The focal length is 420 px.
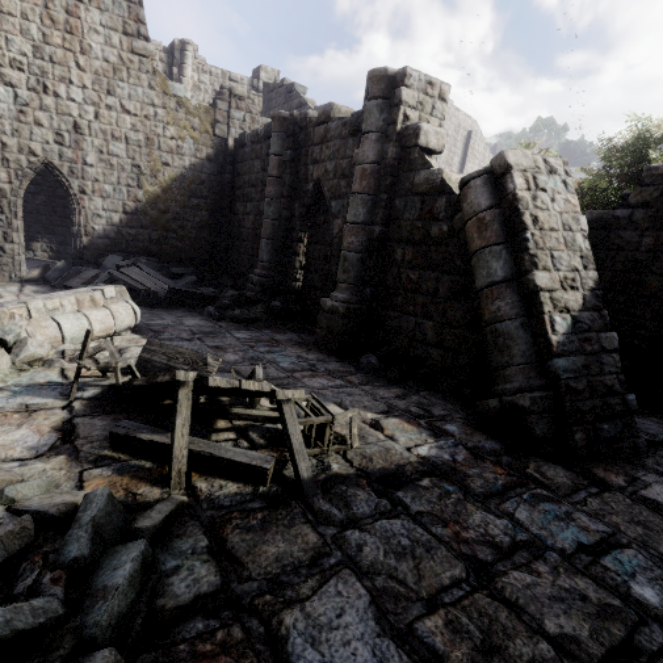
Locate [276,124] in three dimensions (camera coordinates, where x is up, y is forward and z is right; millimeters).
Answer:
(6084, 12926, -1691)

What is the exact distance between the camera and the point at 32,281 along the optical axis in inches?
567

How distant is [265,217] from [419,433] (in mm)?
9544

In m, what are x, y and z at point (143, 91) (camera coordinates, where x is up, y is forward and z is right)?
(8.44, 15.20, -6.70)

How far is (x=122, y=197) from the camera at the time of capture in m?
15.5

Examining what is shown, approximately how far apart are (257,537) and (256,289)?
1076cm

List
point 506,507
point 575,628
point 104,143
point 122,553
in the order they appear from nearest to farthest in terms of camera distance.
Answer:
1. point 122,553
2. point 575,628
3. point 506,507
4. point 104,143

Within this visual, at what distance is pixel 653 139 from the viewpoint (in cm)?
1148

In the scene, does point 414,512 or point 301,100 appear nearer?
point 414,512

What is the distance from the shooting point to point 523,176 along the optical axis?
23.0ft

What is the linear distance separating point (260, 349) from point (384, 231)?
379 cm

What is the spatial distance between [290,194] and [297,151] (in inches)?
47.8

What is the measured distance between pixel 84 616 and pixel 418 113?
390 inches

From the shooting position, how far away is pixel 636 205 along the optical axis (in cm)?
1029

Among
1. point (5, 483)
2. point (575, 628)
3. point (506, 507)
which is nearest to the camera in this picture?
point (575, 628)

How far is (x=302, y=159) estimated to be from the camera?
1266cm

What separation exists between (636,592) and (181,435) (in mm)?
4204

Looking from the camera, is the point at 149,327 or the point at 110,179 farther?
the point at 110,179

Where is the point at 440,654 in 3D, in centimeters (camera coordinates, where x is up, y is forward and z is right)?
(-212, 264, 71)

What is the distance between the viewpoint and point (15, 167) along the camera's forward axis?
44.4 ft

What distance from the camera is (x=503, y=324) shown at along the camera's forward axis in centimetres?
670

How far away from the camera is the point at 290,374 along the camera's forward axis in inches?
317

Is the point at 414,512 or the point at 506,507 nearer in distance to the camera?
the point at 414,512
